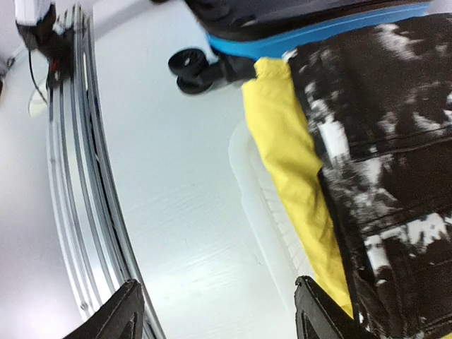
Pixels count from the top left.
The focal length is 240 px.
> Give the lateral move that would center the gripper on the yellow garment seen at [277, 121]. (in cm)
5 to the right
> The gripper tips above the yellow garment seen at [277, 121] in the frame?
no
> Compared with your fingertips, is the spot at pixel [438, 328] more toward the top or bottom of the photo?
bottom
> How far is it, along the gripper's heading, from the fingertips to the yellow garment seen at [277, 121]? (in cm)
12
